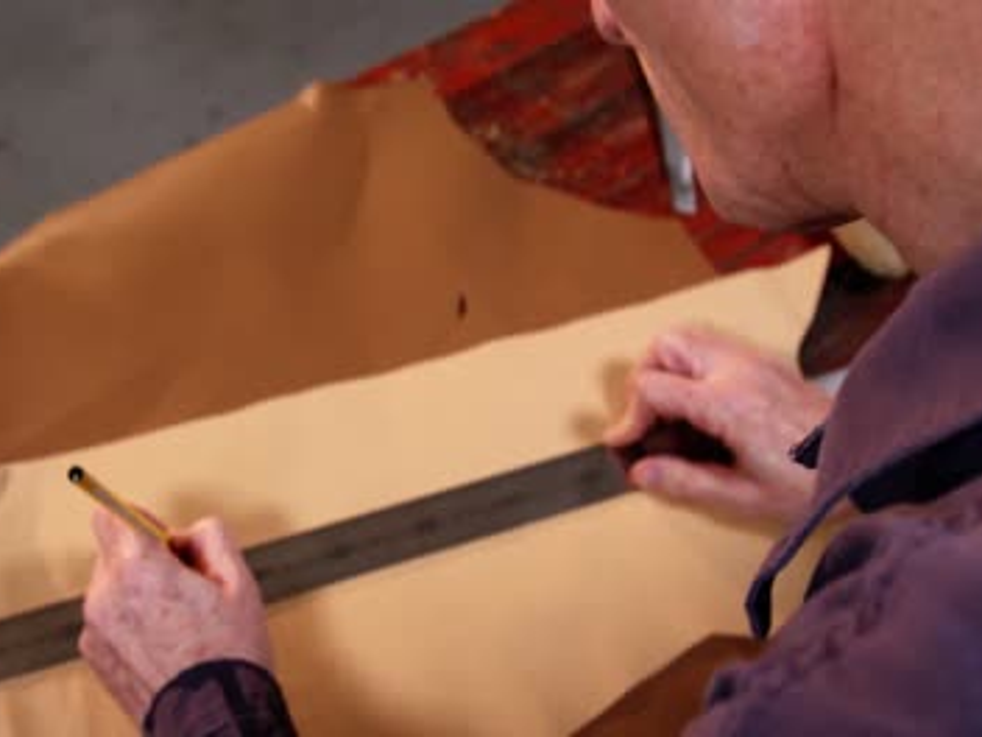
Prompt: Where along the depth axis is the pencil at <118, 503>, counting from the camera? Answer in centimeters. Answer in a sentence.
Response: From the viewpoint of this photo, the pencil at <118, 503> is 108.0 cm away.

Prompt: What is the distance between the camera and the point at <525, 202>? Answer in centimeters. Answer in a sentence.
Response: From the viewpoint of this photo, the point at <525, 202> is 130.5 cm away.

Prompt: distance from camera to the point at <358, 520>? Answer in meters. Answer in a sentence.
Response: The range from the camera to the point at <358, 520> is 1.183 m.

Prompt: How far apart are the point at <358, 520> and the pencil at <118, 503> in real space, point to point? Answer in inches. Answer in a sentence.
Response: The Euclidean distance from the point at <358, 520> to the pencil at <118, 503> measures 6.4 in.

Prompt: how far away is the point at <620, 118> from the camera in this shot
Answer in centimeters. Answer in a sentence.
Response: The distance from the camera to the point at <620, 118> is 134.3 cm.

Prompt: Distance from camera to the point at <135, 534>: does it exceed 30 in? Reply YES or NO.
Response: YES

